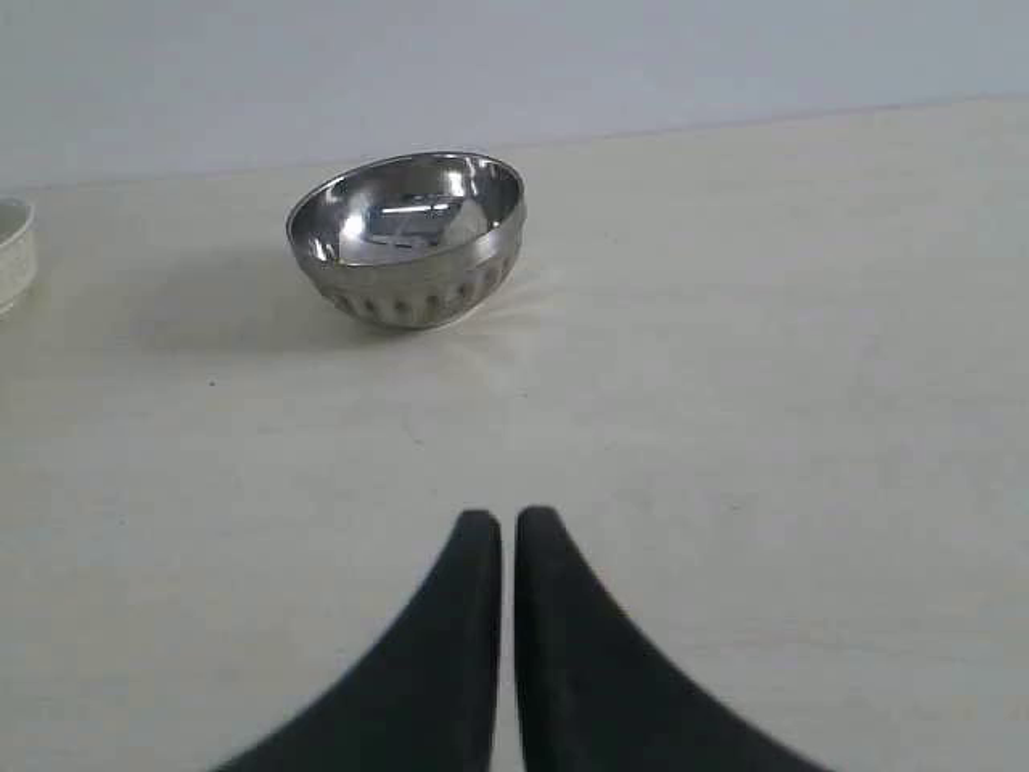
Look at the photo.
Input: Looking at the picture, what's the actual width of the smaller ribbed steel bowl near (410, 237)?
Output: 12.1 cm
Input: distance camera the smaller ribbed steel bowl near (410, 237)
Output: 48.0 cm
